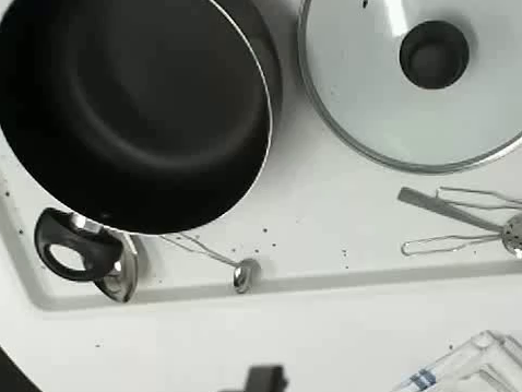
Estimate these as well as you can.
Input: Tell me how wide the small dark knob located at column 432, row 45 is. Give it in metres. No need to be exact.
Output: 0.06m.
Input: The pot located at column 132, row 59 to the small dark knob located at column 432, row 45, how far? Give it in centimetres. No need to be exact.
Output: 29cm.
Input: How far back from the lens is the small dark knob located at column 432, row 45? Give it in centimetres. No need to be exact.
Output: 66cm.
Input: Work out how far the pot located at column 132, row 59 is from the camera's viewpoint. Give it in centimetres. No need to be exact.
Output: 76cm.
